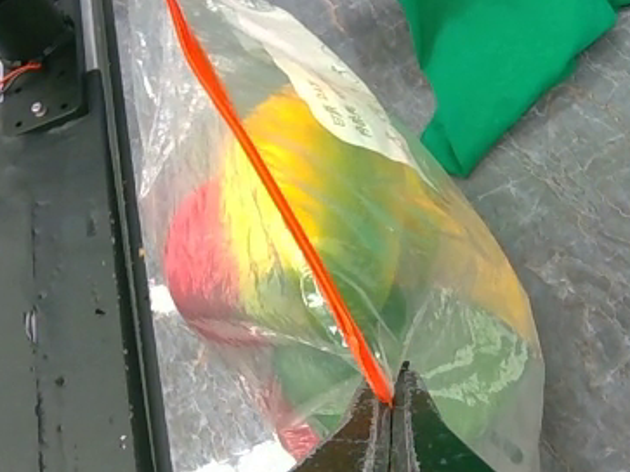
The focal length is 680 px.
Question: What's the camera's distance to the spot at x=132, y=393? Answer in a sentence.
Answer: As far as I can tell, the spot at x=132, y=393 is 42.9 centimetres from the camera.

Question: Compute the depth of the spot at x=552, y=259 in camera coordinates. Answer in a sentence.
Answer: The spot at x=552, y=259 appears at a camera distance of 38.3 centimetres.

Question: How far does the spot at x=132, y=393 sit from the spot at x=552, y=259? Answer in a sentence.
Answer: The segment joining the spot at x=552, y=259 and the spot at x=132, y=393 has a length of 26.8 centimetres.

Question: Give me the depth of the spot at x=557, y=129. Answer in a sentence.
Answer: The camera sees the spot at x=557, y=129 at a depth of 42.8 centimetres.

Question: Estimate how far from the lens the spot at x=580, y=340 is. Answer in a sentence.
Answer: Along the camera's viewing axis, the spot at x=580, y=340 is 35.3 centimetres out.

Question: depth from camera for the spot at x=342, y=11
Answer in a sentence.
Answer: The spot at x=342, y=11 has a depth from the camera of 54.9 centimetres.

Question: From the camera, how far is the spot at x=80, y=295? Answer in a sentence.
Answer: The spot at x=80, y=295 lies at roughly 48.1 centimetres from the camera.

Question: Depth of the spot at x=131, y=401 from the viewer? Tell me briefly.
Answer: The spot at x=131, y=401 sits 42.6 centimetres from the camera.

